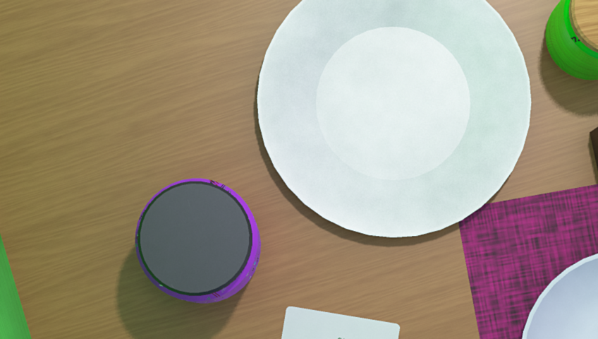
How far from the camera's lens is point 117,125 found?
1.34m

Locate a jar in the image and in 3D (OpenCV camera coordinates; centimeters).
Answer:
(197, 241), at (-6.9, 4.9, 121.5)

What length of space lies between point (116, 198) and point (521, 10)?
33.9 centimetres

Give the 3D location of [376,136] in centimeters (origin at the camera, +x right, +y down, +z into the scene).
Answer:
(5.9, -2.5, 133.6)

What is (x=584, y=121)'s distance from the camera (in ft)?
4.40

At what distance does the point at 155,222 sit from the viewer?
1217 millimetres

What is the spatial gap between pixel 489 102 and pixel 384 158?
9.0cm

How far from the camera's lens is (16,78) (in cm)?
134.5

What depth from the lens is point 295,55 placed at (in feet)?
4.37

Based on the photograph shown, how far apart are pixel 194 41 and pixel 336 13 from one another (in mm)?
110

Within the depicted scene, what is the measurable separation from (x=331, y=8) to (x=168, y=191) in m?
0.21

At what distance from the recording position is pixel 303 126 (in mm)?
1332

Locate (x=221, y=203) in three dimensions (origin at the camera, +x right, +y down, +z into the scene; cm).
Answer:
(-5.3, 2.3, 121.8)

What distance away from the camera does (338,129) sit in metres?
1.34

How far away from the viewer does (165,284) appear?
121.3 cm
